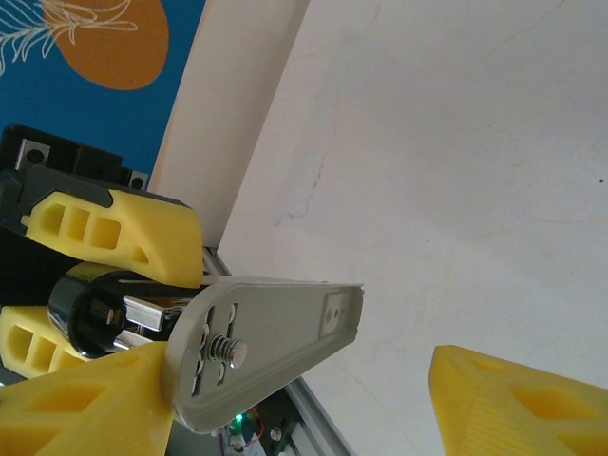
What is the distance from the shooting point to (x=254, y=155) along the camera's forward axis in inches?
24.35

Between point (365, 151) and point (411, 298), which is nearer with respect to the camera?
point (411, 298)

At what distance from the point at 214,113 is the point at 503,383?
641mm

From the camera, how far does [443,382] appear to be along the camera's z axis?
0.086 m

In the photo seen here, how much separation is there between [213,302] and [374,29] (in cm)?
43.6

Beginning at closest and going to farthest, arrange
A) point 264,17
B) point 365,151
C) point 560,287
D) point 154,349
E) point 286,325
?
point 154,349, point 286,325, point 560,287, point 365,151, point 264,17

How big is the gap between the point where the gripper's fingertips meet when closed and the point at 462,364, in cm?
3.6

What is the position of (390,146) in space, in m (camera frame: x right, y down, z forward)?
(0.089, -0.082, 0.375)

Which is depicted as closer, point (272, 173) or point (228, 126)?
point (272, 173)

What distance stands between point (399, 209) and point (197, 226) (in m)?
0.251

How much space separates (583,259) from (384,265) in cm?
15.8

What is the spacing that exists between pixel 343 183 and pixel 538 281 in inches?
8.89

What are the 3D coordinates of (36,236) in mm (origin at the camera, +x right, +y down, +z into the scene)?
(-93, 3, 129)

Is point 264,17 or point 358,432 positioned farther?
point 264,17

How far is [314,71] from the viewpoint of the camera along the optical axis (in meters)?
0.519

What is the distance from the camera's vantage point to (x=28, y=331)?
13.0 centimetres

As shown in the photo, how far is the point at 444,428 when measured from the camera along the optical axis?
0.281 feet

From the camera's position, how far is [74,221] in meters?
0.127

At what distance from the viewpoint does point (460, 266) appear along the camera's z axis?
29.0 cm

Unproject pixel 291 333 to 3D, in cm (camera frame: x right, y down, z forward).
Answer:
(-0.4, 3.7, 12.9)

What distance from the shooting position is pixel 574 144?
0.243 metres

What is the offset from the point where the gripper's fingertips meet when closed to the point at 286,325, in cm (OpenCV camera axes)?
(-0.7, -0.1, 3.1)

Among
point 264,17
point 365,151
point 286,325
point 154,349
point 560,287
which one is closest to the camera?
point 154,349

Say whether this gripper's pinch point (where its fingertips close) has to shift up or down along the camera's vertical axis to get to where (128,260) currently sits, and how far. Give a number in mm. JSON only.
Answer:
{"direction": "up", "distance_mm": 23}

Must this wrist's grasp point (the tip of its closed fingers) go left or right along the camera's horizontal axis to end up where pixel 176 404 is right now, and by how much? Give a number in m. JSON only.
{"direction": "left", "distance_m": 0.030}

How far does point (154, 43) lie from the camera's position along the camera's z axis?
555mm

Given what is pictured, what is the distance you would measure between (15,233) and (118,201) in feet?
0.150
